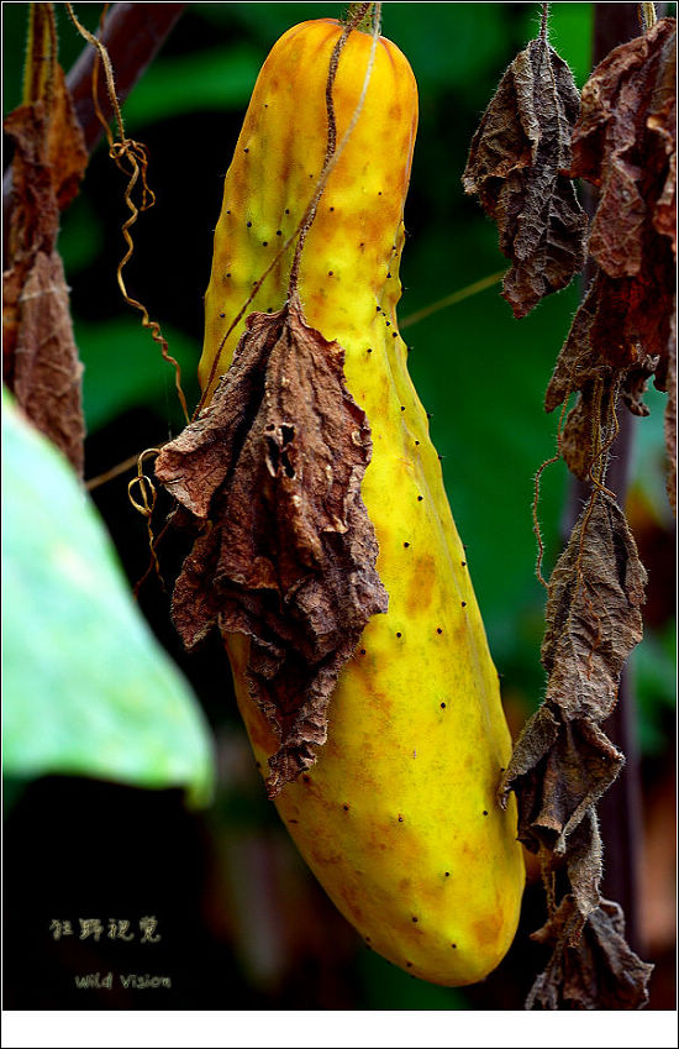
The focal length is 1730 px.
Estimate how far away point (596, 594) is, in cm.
41.4
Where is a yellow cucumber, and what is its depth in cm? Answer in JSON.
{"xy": [430, 635], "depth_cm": 40.5}
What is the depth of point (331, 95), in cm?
38.0
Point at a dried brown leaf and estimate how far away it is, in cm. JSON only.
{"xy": [278, 525], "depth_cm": 38.0}
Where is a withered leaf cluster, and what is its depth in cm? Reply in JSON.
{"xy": [579, 755], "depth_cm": 41.5}
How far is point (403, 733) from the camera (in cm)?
40.2
